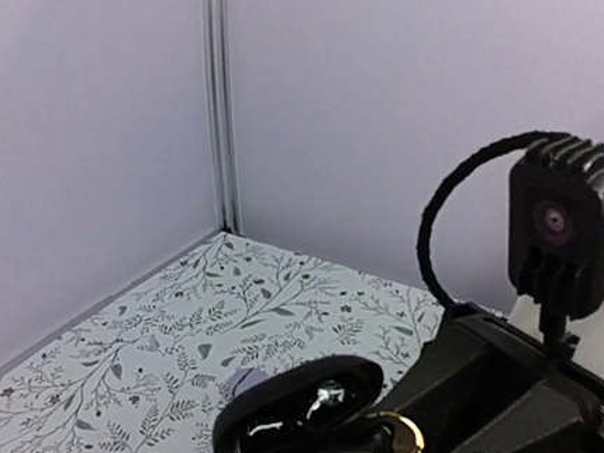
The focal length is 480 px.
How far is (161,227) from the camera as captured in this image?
0.81 meters

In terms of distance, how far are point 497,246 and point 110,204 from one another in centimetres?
59.7

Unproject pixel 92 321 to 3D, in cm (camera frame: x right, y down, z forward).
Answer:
(-31.0, 13.8, 65.5)

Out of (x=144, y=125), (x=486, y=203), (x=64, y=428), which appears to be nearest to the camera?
(x=64, y=428)

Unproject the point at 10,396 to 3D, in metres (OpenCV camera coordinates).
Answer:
(-0.374, 0.212, 0.510)

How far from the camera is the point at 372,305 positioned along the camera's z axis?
0.68m

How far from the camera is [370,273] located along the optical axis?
0.84m

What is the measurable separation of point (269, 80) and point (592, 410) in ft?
2.48

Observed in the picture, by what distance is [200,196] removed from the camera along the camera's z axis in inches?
34.74

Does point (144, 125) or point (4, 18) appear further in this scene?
point (144, 125)

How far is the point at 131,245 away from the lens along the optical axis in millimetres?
759

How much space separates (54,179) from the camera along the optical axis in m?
0.61

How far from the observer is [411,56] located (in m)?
0.65

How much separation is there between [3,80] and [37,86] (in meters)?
0.05

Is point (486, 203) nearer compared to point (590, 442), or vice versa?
point (590, 442)

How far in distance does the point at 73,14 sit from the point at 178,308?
449mm

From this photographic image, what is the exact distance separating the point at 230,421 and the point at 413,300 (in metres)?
0.61

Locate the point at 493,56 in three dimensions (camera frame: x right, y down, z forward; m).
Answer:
(0.258, -0.232, 0.591)

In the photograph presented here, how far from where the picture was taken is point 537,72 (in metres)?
0.56

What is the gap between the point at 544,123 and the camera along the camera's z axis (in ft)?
1.92

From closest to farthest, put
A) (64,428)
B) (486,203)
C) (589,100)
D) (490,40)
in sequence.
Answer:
(64,428), (589,100), (490,40), (486,203)

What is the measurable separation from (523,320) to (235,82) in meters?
0.76
